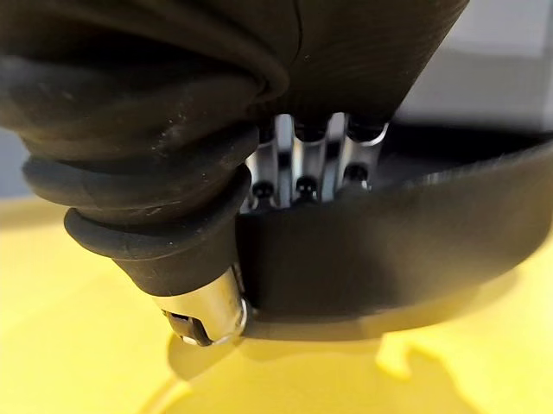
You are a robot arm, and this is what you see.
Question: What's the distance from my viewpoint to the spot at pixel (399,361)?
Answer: ~9.8 centimeters

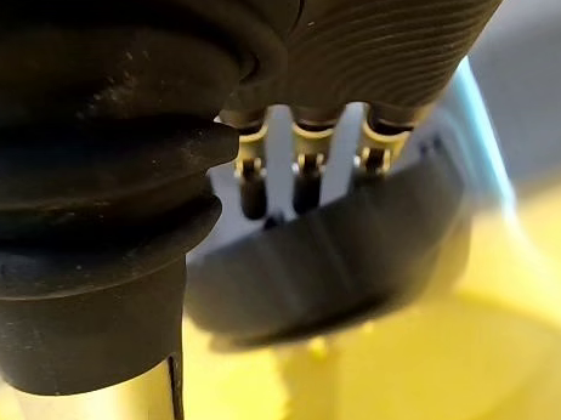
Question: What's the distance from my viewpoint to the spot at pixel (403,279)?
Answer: ~16.2 centimeters

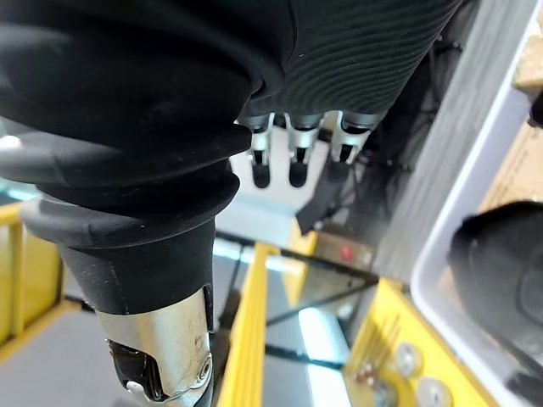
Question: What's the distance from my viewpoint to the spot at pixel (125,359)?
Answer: ~6.3 centimeters

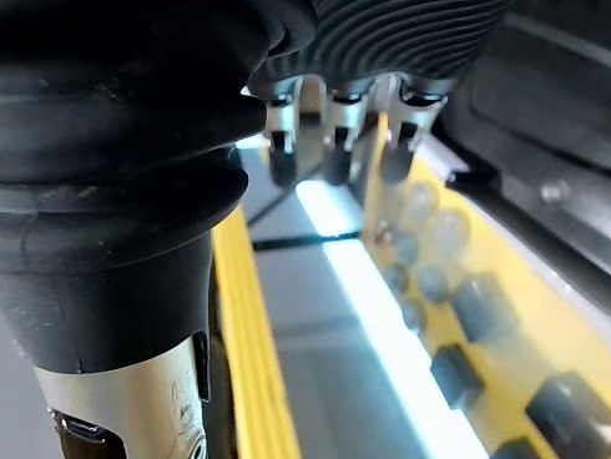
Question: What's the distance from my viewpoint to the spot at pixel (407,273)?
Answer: ~95.3 centimeters

